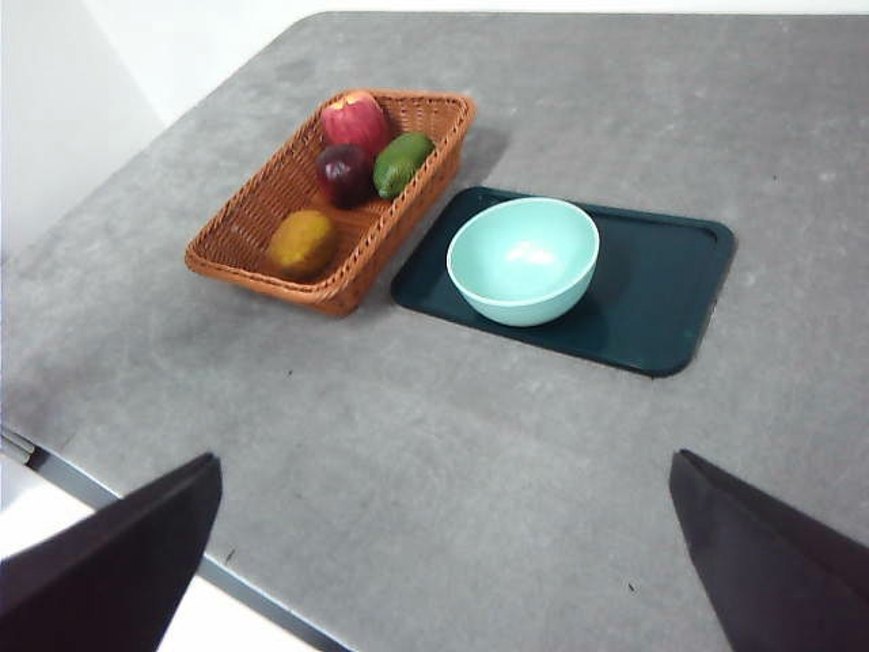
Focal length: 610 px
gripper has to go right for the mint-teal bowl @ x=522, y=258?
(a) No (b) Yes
(b) Yes

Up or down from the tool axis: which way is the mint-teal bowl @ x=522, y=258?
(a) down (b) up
(a) down

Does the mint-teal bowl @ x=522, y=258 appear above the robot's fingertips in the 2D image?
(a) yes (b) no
(a) yes

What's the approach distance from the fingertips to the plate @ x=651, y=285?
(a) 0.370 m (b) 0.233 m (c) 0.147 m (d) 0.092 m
(a) 0.370 m

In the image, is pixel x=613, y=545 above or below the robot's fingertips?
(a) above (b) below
(b) below

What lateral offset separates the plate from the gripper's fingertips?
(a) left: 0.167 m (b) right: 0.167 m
(b) right: 0.167 m

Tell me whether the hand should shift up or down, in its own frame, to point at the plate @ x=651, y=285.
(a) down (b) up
(a) down

